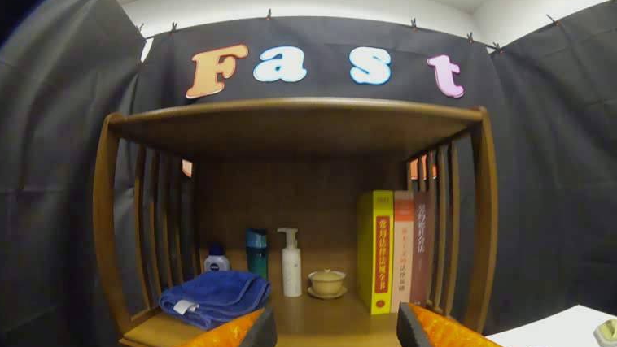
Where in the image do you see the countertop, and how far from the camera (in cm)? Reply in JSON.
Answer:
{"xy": [330, 338], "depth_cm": 35.3}

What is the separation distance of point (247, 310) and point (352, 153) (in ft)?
1.446

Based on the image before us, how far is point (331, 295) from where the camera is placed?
0.536m

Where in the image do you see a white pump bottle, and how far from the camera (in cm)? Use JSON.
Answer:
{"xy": [291, 264], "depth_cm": 58.2}

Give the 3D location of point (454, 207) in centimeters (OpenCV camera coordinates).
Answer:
(24.0, 5.9, 38.9)

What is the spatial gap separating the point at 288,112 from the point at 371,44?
136.5 centimetres

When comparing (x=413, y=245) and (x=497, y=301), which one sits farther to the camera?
(x=497, y=301)

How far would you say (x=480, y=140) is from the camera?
13.10 inches

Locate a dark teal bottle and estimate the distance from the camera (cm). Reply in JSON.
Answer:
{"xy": [256, 250], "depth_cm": 58.6}

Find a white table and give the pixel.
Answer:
(566,334)

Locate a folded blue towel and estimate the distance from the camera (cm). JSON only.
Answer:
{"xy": [214, 297], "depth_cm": 40.6}

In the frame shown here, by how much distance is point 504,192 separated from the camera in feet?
3.618

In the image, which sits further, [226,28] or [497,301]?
[226,28]

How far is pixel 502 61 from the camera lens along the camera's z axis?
1.369 meters

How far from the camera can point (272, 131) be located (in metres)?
0.449

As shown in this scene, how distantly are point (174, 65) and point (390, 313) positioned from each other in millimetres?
1691

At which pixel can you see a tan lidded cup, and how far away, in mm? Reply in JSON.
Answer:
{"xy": [327, 282], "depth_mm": 536}

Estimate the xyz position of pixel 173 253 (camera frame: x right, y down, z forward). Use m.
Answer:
(-0.326, 0.203, 0.550)

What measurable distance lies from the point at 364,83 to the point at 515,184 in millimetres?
1021

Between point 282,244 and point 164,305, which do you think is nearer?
point 164,305

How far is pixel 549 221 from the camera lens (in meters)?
0.947

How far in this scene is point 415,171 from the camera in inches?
24.61

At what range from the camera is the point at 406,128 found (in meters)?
0.411
